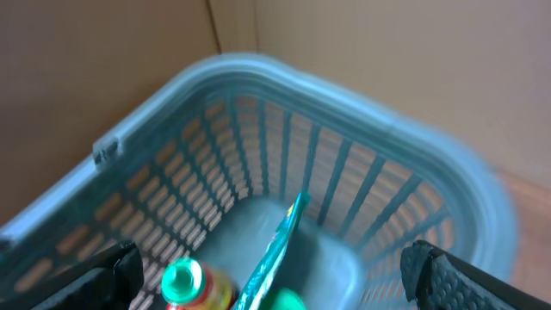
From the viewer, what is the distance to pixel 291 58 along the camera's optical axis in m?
0.610

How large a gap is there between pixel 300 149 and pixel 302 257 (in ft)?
0.610

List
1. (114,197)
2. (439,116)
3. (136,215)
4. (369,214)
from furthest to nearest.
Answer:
1. (439,116)
2. (369,214)
3. (136,215)
4. (114,197)

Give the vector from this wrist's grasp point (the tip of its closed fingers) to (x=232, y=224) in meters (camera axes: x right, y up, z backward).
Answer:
(-0.070, -0.076, -0.353)

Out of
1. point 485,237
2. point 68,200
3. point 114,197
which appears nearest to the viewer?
point 485,237

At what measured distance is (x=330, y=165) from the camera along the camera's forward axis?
0.314 meters

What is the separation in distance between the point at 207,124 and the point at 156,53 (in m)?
0.207

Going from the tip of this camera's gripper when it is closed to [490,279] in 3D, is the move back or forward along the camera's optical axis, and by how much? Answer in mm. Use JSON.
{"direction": "back", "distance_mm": 30}

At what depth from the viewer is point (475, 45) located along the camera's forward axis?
1.262 feet

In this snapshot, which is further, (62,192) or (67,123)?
(67,123)

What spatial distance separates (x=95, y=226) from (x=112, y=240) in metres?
0.032

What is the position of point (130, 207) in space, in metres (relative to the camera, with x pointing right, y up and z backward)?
(-0.146, -0.051, -0.277)

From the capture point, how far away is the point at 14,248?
0.204m

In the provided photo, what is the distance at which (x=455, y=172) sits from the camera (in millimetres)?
212

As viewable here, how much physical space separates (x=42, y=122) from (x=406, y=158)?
0.428 meters

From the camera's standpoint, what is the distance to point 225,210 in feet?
1.447

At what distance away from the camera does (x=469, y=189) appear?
203 mm

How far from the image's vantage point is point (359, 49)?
0.497 m

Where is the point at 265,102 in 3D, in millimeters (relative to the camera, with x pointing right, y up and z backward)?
(-11, 57, -298)

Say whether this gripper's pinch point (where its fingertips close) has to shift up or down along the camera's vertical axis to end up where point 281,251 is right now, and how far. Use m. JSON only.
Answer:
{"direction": "down", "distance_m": 0.068}

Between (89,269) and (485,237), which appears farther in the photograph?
(485,237)

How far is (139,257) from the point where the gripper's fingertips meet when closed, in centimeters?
4.7

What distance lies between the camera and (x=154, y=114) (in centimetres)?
25.8

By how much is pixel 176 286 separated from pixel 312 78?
0.761 feet

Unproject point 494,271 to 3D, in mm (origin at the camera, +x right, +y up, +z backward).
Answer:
(134, -71, -170)

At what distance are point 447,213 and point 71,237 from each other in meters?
0.315

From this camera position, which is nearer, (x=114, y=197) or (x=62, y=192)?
(x=62, y=192)
